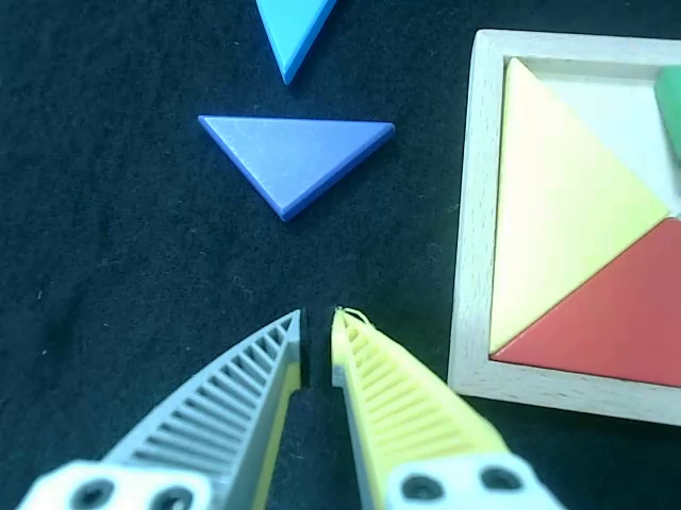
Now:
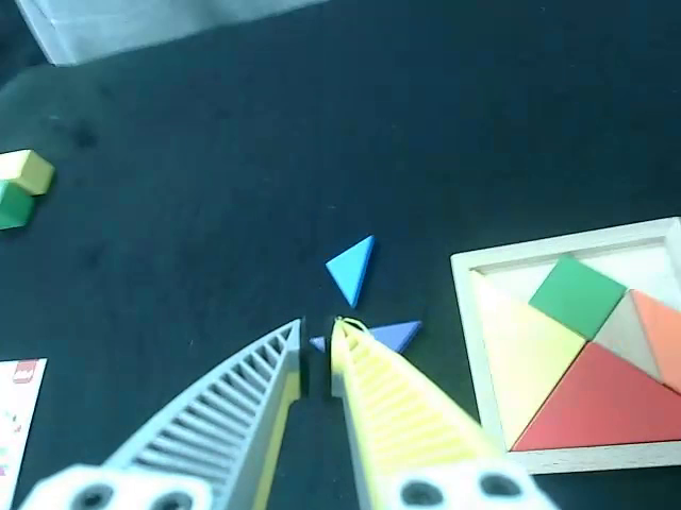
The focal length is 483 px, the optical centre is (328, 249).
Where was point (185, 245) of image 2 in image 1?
out of view
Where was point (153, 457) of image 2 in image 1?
on the gripper
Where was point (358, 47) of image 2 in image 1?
out of view
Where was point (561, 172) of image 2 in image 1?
out of view
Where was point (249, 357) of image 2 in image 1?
on the gripper
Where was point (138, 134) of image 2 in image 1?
out of view
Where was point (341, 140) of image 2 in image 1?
out of view
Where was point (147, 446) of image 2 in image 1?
on the gripper
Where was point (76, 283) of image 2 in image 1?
out of view
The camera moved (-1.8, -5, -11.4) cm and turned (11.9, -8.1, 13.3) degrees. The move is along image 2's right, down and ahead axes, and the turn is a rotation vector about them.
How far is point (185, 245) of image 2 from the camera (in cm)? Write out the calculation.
Same point in image 1: out of view, so can't triangulate
Depth ≈ 35.3 cm
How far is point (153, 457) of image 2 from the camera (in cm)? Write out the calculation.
Same point in image 1: it moves with the camera, so can't triangulate
Depth ≈ 8.0 cm
